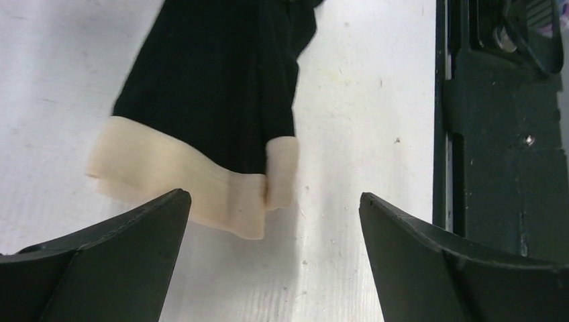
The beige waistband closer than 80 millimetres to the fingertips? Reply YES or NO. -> YES
